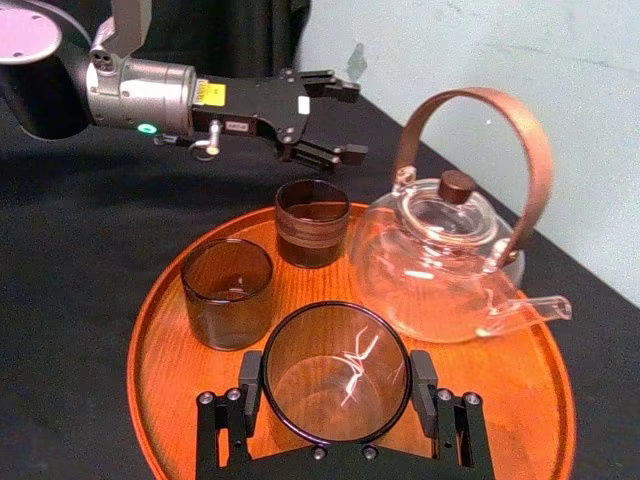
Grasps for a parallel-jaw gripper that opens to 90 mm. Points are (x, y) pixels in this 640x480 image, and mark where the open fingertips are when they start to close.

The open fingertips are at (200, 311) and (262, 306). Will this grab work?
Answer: No

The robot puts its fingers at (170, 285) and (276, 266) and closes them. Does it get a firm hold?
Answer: Yes

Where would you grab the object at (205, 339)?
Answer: [[170, 301], [286, 288]]

